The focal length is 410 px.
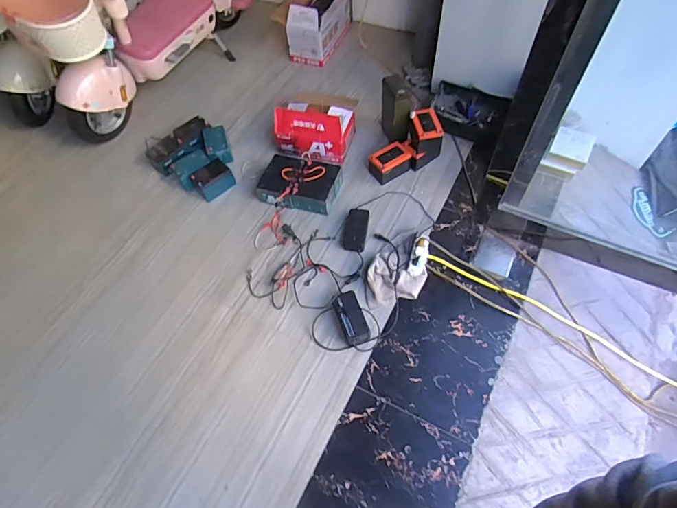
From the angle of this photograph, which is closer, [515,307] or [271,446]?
[271,446]

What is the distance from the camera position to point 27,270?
155.8cm

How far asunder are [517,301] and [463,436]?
0.503 metres

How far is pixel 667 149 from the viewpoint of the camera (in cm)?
187.8

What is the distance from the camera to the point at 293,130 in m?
1.733

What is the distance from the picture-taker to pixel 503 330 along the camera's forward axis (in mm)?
1391

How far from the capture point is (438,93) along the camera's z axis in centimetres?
193.3

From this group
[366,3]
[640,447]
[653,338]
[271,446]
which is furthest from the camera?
[366,3]

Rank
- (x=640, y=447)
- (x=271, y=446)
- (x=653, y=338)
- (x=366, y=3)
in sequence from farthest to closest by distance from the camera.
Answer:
(x=366, y=3)
(x=653, y=338)
(x=640, y=447)
(x=271, y=446)

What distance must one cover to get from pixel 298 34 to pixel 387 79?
67.3 cm

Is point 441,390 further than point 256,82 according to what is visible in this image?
No

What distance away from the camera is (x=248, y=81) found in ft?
7.149

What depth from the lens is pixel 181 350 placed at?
1.379 meters

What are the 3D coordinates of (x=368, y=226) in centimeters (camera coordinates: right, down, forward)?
(11.4, -10.4, 158.1)

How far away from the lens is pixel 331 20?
6.688ft

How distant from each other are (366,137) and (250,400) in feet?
3.973

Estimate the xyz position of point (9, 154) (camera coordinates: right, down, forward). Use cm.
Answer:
(-149.8, -45.2, 188.7)

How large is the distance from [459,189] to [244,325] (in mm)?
1005

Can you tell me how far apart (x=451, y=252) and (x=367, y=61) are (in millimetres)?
1155

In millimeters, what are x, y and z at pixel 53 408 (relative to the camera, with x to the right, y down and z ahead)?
(-894, 483, 1297)

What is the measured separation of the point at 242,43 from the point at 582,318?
215.2 centimetres

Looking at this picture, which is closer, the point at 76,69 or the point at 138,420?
the point at 138,420

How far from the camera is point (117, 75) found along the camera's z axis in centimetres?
173.1
